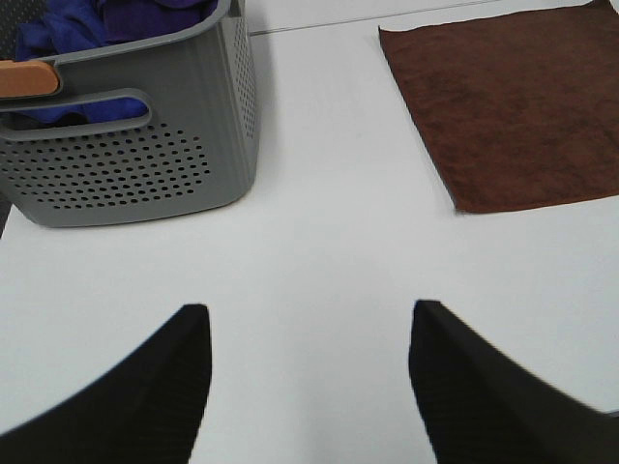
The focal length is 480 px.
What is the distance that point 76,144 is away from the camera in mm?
385

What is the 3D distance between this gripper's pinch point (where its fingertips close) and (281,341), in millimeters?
276

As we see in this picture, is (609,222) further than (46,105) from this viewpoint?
Yes

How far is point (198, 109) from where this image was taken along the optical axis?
1.250ft

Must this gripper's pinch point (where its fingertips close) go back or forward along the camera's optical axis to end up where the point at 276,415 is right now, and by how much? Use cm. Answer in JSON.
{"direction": "forward", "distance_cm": 22.9}

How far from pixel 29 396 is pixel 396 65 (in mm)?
528

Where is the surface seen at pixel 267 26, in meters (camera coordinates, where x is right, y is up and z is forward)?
(-0.059, 0.272, 0.707)

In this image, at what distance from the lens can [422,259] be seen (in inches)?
16.76

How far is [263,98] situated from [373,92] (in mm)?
137

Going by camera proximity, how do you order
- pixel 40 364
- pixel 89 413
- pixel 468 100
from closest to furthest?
pixel 89 413, pixel 40 364, pixel 468 100

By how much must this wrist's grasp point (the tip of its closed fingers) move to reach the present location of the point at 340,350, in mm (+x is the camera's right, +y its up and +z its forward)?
(26, -78, 257)

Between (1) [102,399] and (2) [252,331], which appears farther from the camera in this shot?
(2) [252,331]

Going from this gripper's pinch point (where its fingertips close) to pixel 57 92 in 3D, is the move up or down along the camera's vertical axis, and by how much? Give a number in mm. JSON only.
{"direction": "up", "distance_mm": 115}

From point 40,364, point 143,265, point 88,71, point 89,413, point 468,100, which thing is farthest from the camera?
point 468,100

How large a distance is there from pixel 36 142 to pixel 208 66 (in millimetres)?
152

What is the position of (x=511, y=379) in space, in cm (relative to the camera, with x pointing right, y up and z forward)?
(3.4, -2.9, 8.2)

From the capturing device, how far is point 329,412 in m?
0.35

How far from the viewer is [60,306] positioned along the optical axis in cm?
42.4

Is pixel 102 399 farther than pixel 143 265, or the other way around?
pixel 143 265

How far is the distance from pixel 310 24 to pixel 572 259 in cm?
48.1

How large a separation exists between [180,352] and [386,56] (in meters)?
0.60

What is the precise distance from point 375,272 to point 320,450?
0.498ft

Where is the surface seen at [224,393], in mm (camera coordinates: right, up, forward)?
(-63, -138, 363)

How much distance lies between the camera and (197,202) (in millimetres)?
465

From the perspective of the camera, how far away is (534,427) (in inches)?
2.64

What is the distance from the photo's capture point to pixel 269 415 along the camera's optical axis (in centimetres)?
35.0

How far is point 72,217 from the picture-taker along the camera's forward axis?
462 millimetres
